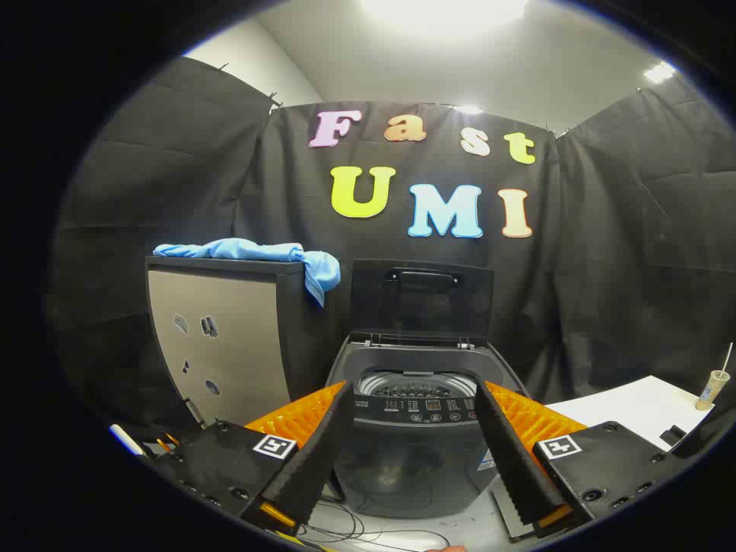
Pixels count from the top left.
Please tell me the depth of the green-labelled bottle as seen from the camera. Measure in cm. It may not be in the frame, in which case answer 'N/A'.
N/A
Compared with the washing machine, is the surface at (310, 437) closer to the camera? It may not be in the frame, in which case answer 'N/A'.
Yes
Does the camera see the cabinet at a greater distance than the surface at (376, 213)? It may not be in the frame, in which case answer 'N/A'.
No
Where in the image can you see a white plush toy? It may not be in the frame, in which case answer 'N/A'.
N/A
